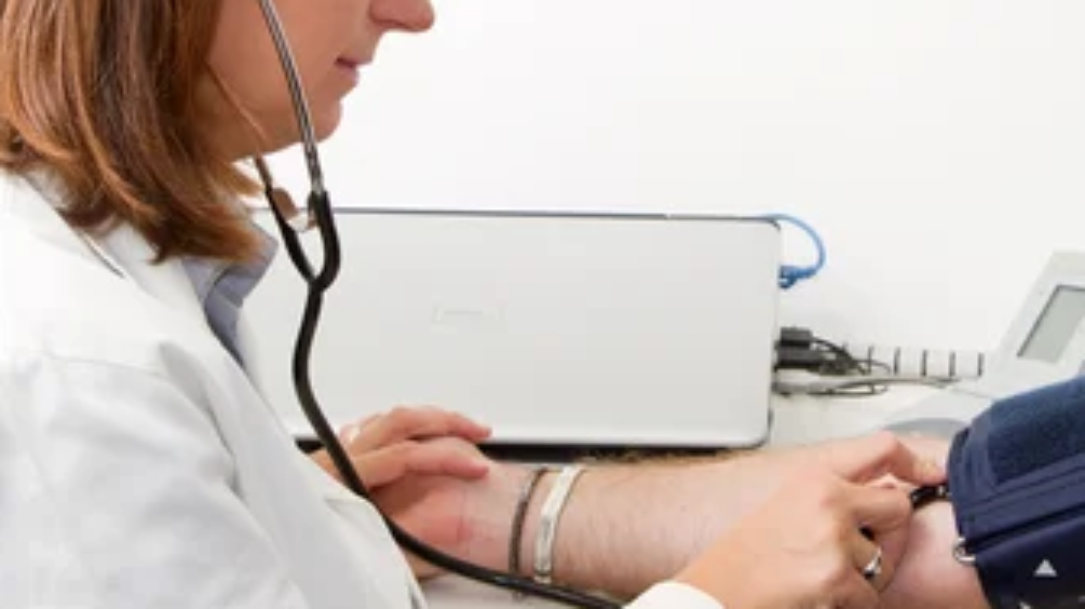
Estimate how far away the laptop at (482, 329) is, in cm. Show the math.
Edge pixels: (245, 325), (776, 335)
Actual size ~ 37.6 cm
Size in the image = sqrt((776 - 245)**2 + (335 - 325)**2) = 531 px
Focal length ~ 2130 px
Distance from the camera = focal length * actual size / size in the image = 2130 * 37.6 / 531 = 150.8 cm
